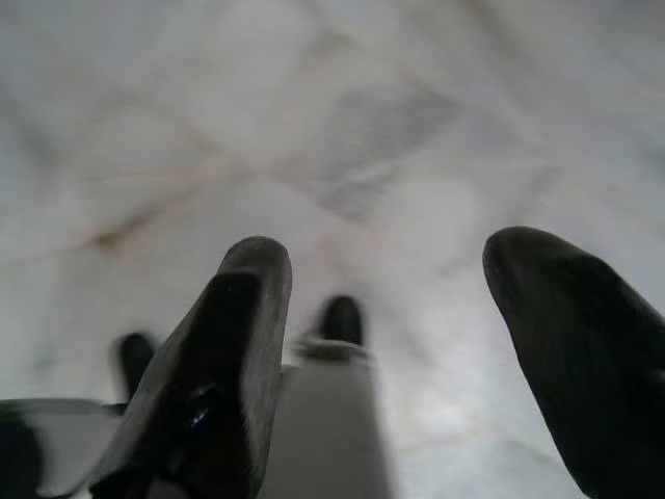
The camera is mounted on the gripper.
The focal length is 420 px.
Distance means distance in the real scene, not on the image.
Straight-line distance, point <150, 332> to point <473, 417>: 49.5 cm.
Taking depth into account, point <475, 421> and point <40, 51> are 97.7 cm apart.
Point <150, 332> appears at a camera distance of 64.1 cm.
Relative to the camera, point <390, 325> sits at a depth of 60.7 cm.
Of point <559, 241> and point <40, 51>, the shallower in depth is point <559, 241>.
